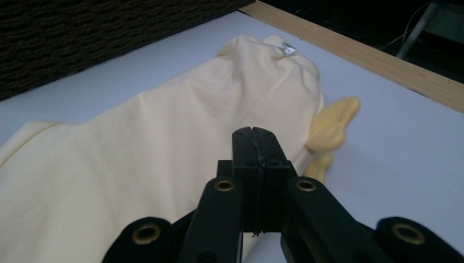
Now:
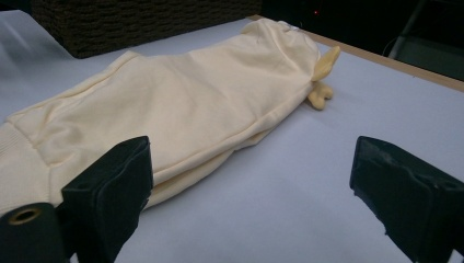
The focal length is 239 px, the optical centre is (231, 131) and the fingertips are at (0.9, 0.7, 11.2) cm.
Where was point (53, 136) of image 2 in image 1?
out of view
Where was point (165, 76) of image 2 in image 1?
[75, 177]
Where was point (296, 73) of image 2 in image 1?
[284, 134]
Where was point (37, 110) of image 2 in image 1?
out of view
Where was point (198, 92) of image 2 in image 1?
[127, 203]
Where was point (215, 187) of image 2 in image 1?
out of view
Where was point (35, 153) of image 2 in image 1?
out of view
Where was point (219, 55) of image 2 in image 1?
[179, 97]
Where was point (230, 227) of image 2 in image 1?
out of view
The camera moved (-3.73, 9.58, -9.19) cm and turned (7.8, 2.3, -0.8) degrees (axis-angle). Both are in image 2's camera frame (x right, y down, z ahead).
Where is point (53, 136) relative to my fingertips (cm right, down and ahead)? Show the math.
Same point in image 1: out of view, so can't triangulate
Depth by eye ≈ 15.4 cm
Right of the camera = (x - centre x) * depth / focal length = (53 - 231) * 15.4 / 239 = -11.5 cm
Down from the camera = (y - centre y) * depth / focal length = (136 - 131) * 15.4 / 239 = 0.3 cm
Offset = (right, down, depth) - fingertips = (-11.5, 0.3, 15.4) - (0.9, 0.7, 11.2) = (-12.4, -0.4, 4.2) cm
Would closing now pinch that exact spot? no
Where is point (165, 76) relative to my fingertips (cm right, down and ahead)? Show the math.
Same point in image 1: (75, 177)
Lens distortion: small
Corrected for the turn = (75, 177) rotated by (-7.8, -2.3, 0.8) degrees = (54, 211)
Disparity in y = 211 - 76 = 135 px
Pixels from centre = 211 - 131 = 80 px
Depth = (focal length * move down - pixels from centre * move ahead) / disparity = (239 * 9.58 - 80 * (-9.19)) / 135 = (2289.62 - (-735.2)) / 135 = 3024.82 / 135 = 22.4 cm
Right of the camera = (x - centre x) * depth / focal length = (165 - 231) * 22.4 / 239 = -6.2 cm
Down from the camera = (y - centre y) * depth / focal length = (76 - 131) * 22.4 / 239 = -5.2 cm
Offset = (right, down, depth) - fingertips = (-6.2, -5.2, 22.4) - (0.9, 0.7, 11.2) = (-7.1, -5.9, 11.2) cm
Would closing now pinch that exact spot? no
